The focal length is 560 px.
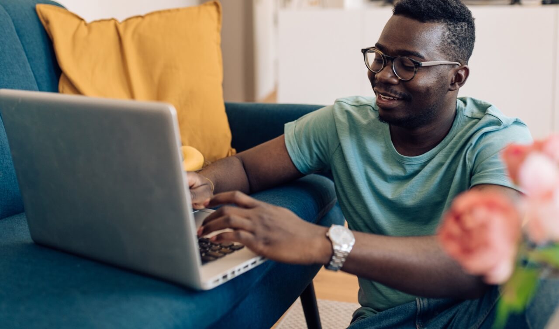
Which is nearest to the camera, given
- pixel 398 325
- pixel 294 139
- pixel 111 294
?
pixel 111 294

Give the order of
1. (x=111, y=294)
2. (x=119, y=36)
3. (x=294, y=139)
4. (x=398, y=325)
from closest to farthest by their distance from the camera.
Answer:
(x=111, y=294) → (x=398, y=325) → (x=294, y=139) → (x=119, y=36)

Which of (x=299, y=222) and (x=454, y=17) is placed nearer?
(x=299, y=222)

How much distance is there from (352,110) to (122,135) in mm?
711

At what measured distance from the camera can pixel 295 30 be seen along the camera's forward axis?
336cm

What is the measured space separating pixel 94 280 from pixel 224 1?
11.0ft

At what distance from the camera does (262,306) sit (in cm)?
115

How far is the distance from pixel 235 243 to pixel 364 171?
0.44 meters

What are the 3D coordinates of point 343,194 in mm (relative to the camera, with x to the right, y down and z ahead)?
(151, 70, 1330)

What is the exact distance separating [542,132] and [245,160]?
2.36 m

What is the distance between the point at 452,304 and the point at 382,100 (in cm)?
44

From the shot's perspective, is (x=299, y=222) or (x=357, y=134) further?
(x=357, y=134)

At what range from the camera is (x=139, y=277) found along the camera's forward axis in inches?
35.8

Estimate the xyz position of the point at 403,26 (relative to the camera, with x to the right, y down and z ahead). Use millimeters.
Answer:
(269, -299, 1225)

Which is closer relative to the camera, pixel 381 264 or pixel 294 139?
pixel 381 264

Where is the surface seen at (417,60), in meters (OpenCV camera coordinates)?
(0.30, -0.22, 1.21)

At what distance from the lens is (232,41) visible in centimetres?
403

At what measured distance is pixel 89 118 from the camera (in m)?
0.79

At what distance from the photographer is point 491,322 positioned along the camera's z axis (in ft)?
3.15

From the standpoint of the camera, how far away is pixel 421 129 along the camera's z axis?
4.07 feet

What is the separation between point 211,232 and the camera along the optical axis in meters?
0.89

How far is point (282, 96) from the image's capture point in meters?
3.48

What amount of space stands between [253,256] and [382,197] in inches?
18.0
